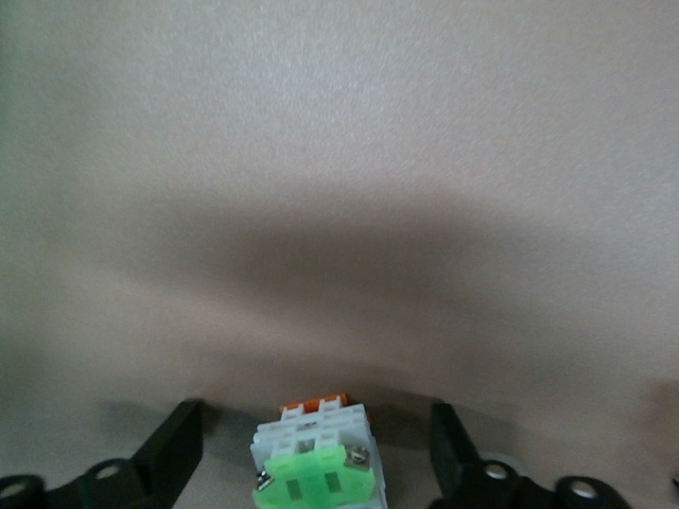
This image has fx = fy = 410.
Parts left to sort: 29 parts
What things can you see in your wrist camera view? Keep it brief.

Two black gripper fingers, a small grey, green and orange device, a plain pale surface

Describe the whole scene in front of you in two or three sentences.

A plain, pale grey-beige surface fills most of the view, with a broad soft shadow across the middle. At the bottom edge, a small light grey plastic part with a bright green face and a bit of orange sits between my two black gripper fingers.

How far is the spot at pixel 276,366 from me, looking through this camera? Give it in centimeters.

Approx. 14cm

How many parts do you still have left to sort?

29 parts

Depth reading at the spot at pixel 425,332? Give it in centimeters.

Approx. 14cm

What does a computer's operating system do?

It manages the computer's hardware and lets other programs run on it.

Tell me the distance from the viewpoint to the grey green-faced button @ 317,476. Give it in centimeters.

Approx. 12cm

distance camera the spot at pixel 105,301
Give it in centimeters.

Approx. 14cm

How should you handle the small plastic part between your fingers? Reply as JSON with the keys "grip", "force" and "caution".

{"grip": "close both fingers evenly on its opposite sides", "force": "gentle to moderate", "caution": "avoid pressing on the metal screws"}

